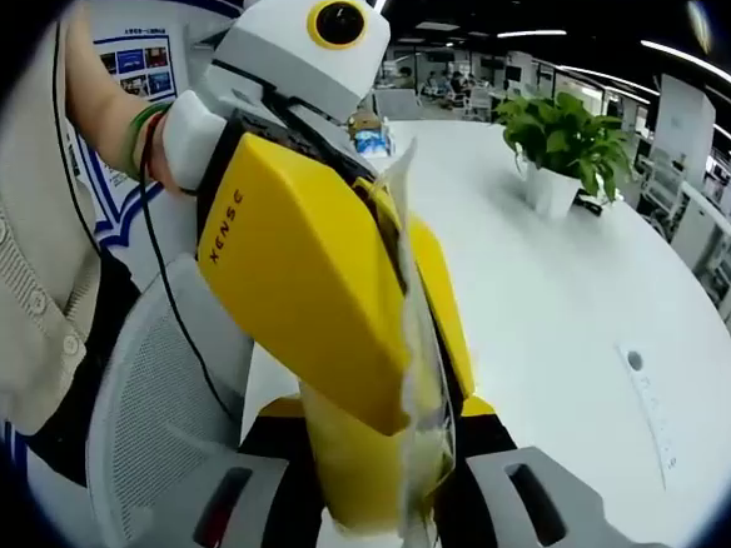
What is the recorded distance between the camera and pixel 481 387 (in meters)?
0.286

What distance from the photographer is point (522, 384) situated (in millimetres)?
276

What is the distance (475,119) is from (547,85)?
6.421 ft

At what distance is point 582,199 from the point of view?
57.5cm

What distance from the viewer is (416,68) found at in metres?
4.225

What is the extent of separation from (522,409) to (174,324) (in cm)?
44.8

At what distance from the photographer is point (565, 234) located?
1.624 ft

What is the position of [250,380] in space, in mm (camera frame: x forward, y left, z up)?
(322, 161, -148)

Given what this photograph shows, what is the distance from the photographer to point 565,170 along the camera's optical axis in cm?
43.8

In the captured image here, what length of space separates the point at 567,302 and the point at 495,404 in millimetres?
241

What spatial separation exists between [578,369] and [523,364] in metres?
0.096

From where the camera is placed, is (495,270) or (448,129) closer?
(495,270)

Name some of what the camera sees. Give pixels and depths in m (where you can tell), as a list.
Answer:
- yellow silicone block [351,476]
- clear plastic bag [407,319]
- grey mesh chair [150,407]
- potted plant [563,138]: 0.381 m
- flush socket strip [651,413]

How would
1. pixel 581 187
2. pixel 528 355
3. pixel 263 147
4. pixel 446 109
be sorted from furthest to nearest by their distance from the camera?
pixel 446 109 → pixel 581 187 → pixel 528 355 → pixel 263 147

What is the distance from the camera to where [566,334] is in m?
0.314

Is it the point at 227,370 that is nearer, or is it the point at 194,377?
the point at 194,377

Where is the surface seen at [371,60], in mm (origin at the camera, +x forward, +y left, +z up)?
(99, -1, 105)

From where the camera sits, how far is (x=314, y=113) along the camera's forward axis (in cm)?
11.1
